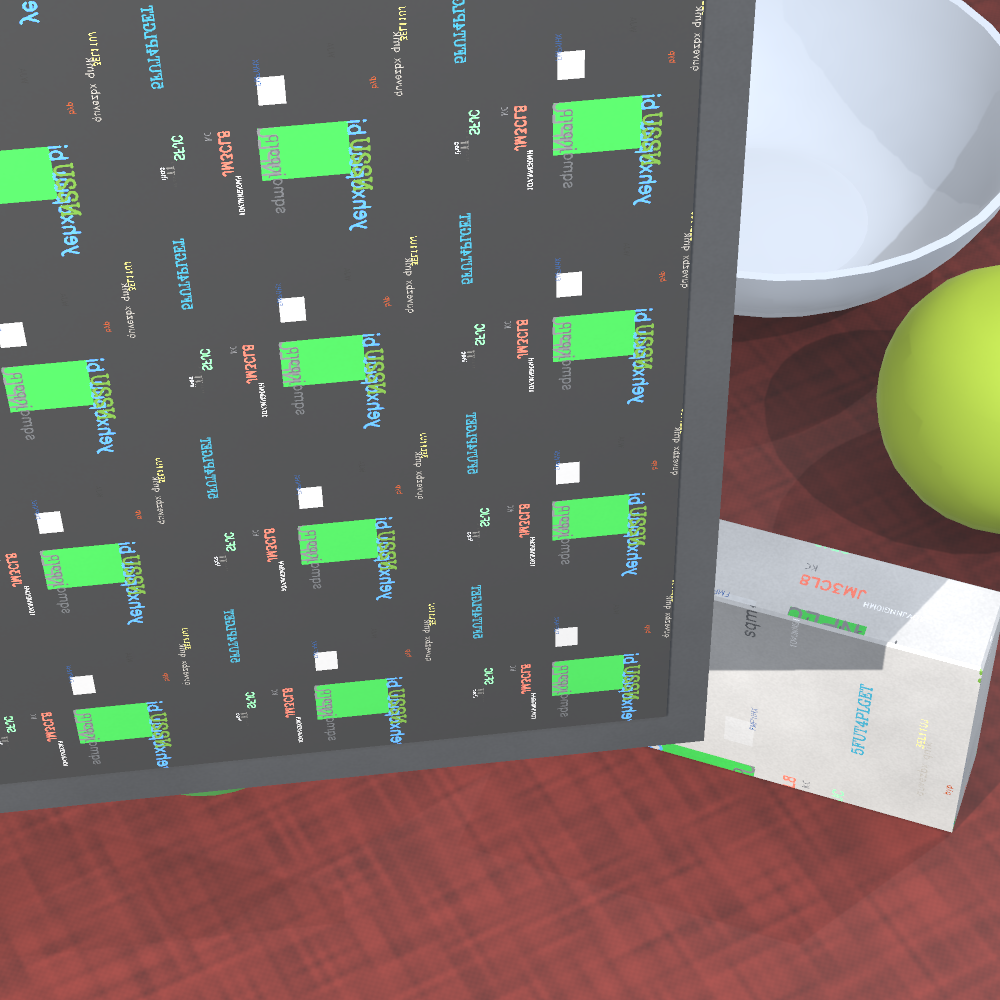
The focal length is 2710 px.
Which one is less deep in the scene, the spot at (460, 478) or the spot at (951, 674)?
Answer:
the spot at (460, 478)
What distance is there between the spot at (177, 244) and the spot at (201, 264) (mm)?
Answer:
6 mm or so.
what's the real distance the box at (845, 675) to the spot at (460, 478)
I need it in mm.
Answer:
roughly 190 mm
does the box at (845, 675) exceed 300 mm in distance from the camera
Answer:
yes
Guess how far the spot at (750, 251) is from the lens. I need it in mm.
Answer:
Approximately 871 mm.
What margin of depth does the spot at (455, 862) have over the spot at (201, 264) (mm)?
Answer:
234 mm, approximately.
